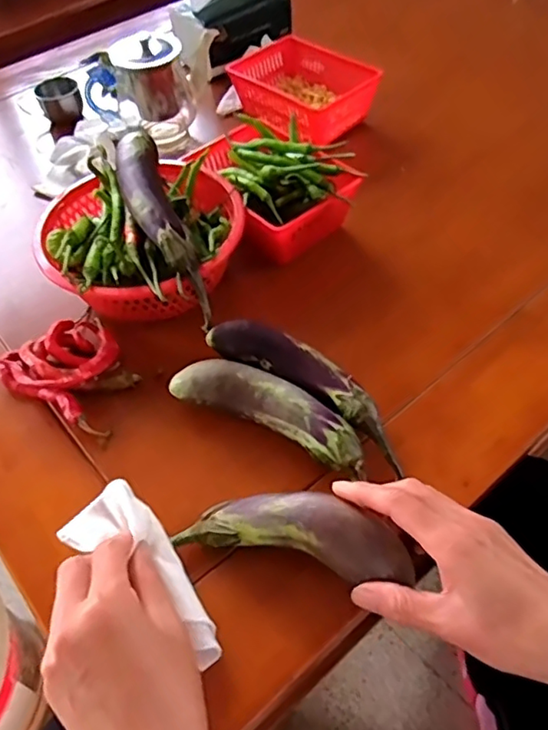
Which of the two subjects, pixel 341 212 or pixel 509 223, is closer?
pixel 341 212

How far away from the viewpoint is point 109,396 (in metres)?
0.471

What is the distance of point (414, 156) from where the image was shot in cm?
64.6

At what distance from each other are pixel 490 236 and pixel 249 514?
38.8 centimetres

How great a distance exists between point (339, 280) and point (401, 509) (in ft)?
0.863

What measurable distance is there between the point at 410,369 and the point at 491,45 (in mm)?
629

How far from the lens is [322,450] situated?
1.309 ft

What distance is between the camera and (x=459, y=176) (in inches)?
24.13

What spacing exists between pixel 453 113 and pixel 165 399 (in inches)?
20.00

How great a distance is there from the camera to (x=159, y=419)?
465 mm

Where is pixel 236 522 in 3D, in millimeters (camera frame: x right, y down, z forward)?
(-25, 102, 370)

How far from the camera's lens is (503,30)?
2.831ft

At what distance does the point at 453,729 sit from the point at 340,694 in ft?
0.515

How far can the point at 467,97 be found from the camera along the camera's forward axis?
724 mm

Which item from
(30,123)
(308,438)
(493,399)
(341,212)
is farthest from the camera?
(30,123)

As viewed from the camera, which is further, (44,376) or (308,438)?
(44,376)

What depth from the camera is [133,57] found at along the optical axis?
0.631 meters

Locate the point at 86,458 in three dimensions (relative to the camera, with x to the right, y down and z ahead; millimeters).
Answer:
(-145, 73, 442)

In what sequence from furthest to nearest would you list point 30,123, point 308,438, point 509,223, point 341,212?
point 30,123, point 509,223, point 341,212, point 308,438

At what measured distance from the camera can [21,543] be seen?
0.394 meters

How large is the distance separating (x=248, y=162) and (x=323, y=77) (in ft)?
0.845

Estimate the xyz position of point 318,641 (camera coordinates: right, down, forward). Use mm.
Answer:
(27, 171, 354)

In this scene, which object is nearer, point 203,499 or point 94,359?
point 203,499
